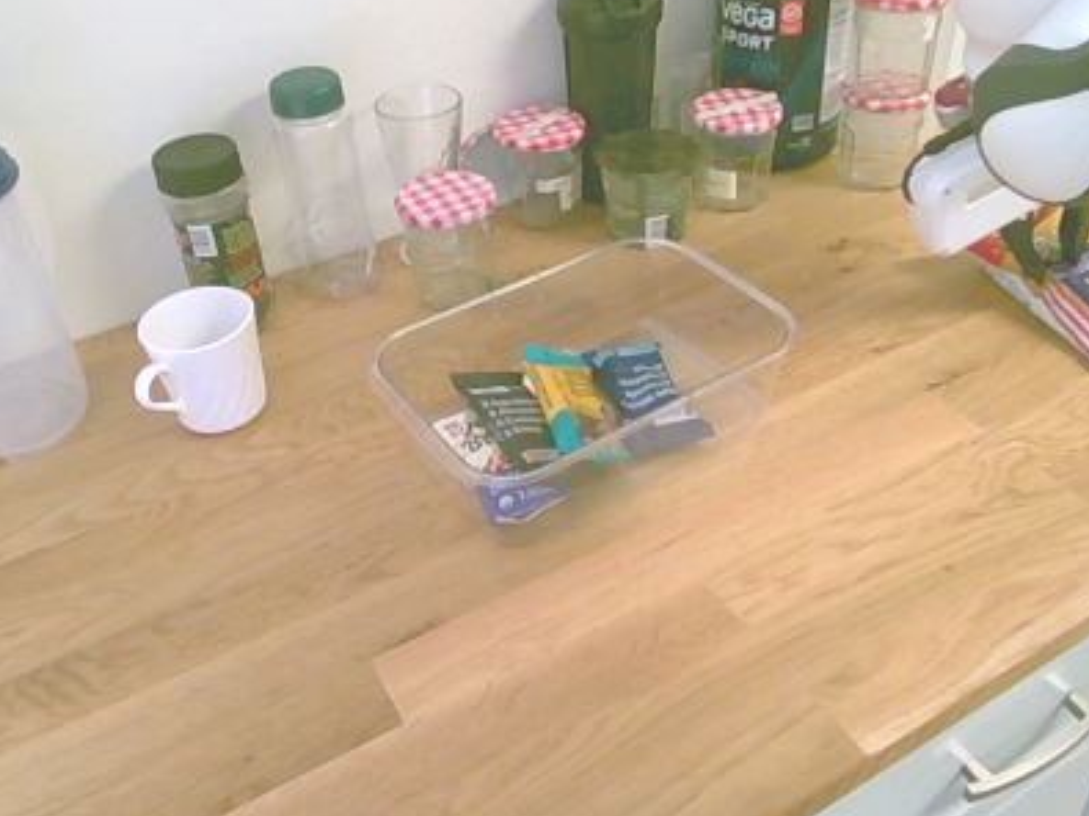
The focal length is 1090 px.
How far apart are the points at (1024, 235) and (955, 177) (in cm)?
10.9
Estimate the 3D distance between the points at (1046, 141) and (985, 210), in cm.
20.8
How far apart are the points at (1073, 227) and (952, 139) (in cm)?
16.5
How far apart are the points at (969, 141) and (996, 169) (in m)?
0.144
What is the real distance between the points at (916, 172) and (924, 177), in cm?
0.9
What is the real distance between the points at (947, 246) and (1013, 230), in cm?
6.2
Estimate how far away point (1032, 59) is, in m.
0.555
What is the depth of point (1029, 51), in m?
0.564
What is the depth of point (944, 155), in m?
0.731
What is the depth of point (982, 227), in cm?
76.7
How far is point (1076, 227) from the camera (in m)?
0.812
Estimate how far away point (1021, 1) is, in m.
0.624
